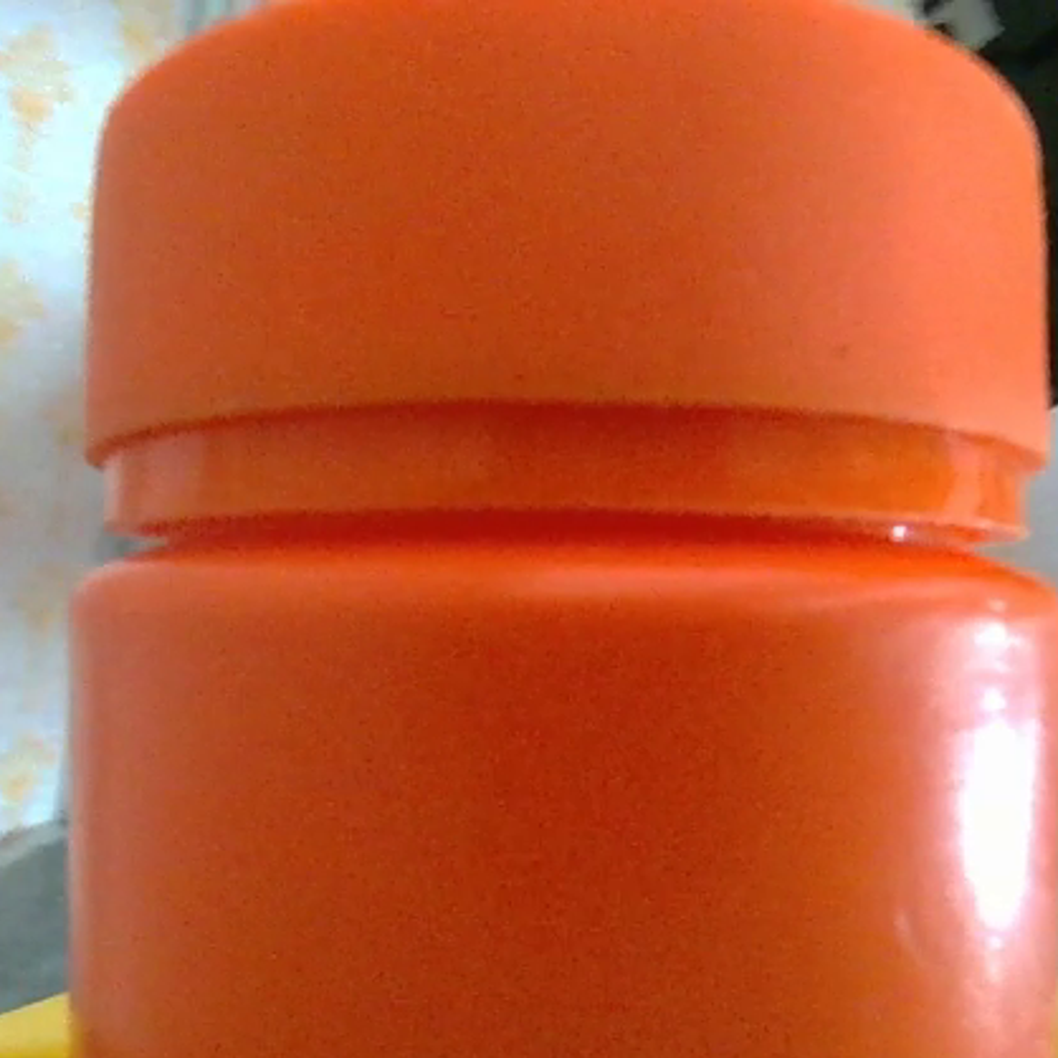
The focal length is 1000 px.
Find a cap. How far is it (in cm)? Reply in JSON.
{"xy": [583, 254], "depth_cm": 4.4}
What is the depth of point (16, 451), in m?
0.60
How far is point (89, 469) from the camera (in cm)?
67.2
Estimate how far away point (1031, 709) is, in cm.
5.0
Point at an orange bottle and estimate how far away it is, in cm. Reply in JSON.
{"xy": [573, 720], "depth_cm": 4.4}
